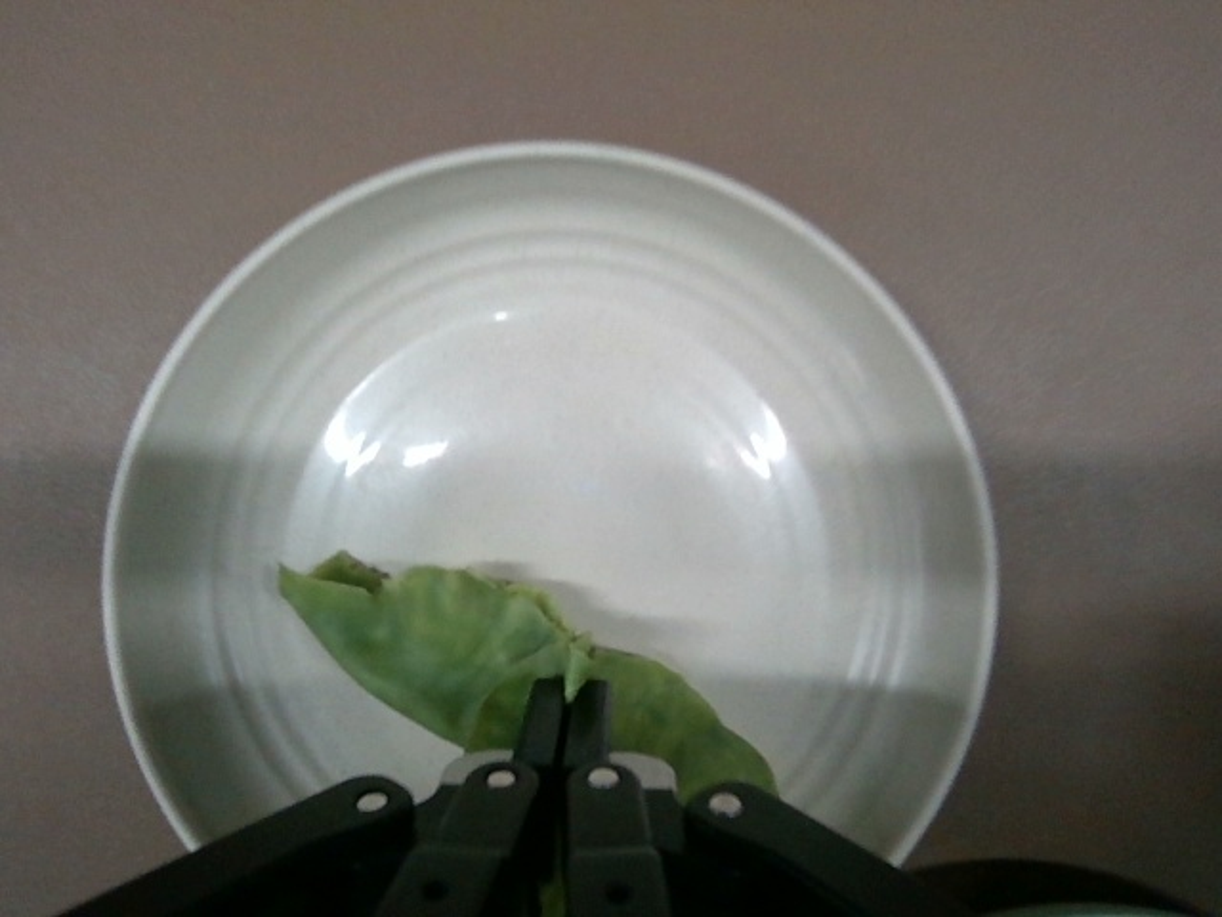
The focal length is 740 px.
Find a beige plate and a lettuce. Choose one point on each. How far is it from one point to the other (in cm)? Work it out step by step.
Beige plate: at (917, 480), depth ≈ 17.2 cm
Lettuce: at (480, 660), depth ≈ 15.6 cm
Difference in the image plane ≈ 10.6 cm
Depth difference = 17.2 − 15.6 = 1.6 cm
Distance = √(difference in the image plane² + depth difference²) = √(10.6² + 1.6²) = 10.7 cm
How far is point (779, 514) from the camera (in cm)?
18.4
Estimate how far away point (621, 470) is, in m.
0.18
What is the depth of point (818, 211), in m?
0.19
